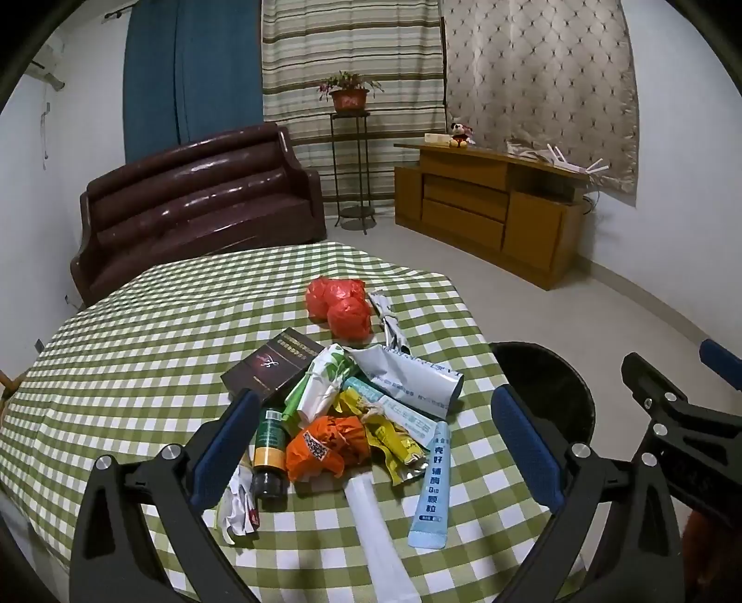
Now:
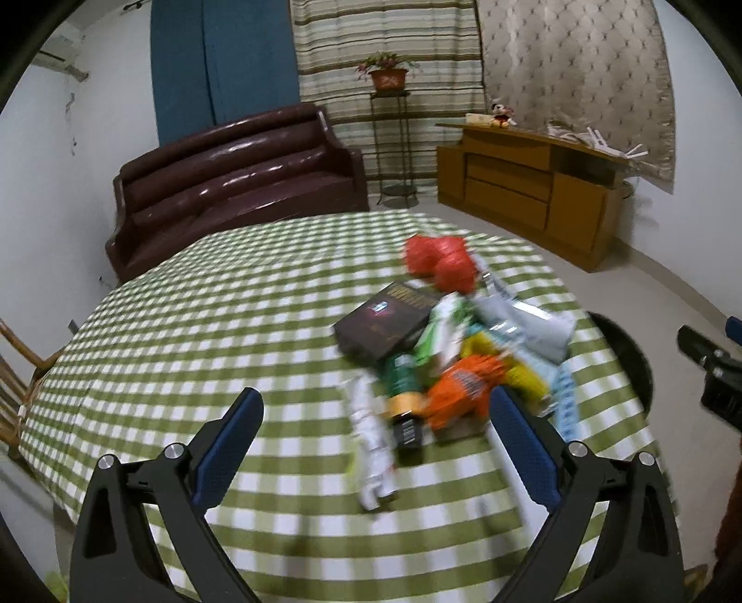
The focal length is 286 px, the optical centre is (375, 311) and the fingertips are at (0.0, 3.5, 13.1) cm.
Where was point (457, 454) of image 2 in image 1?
[316, 507]
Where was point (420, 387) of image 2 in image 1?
[280, 441]
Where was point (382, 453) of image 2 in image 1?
[243, 498]
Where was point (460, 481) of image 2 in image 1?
[316, 532]
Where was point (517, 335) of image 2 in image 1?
[396, 389]
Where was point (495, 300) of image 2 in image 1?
[379, 351]
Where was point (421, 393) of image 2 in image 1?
[280, 448]
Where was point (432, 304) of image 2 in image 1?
[314, 355]
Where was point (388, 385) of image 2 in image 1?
[257, 436]
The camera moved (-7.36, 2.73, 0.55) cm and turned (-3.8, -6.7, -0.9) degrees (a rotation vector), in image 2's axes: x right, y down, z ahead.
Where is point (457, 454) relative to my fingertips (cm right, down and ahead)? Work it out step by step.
In image 1: (316, 507)
Lens distortion: too large to triangulate
Depth ≈ 15.7 cm
Right of the camera ≈ 5.2 cm
Down from the camera ≈ 8.9 cm
From the fingertips = (right, down, depth) − fingertips = (5.2, 8.9, 15.7) − (0.0, 3.5, 13.1) = (5.2, 5.4, 2.6) cm
Would the fingertips close on that exact spot? no
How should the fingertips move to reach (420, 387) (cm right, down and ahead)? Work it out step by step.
In image 1: (280, 441)
Lens distortion: too large to triangulate
Depth ≈ 18.2 cm
Right of the camera ≈ 3.0 cm
Down from the camera ≈ 5.0 cm
From the fingertips = (right, down, depth) − fingertips = (3.0, 5.0, 18.2) − (0.0, 3.5, 13.1) = (3.0, 1.5, 5.1) cm
Would the fingertips close on that exact spot? no
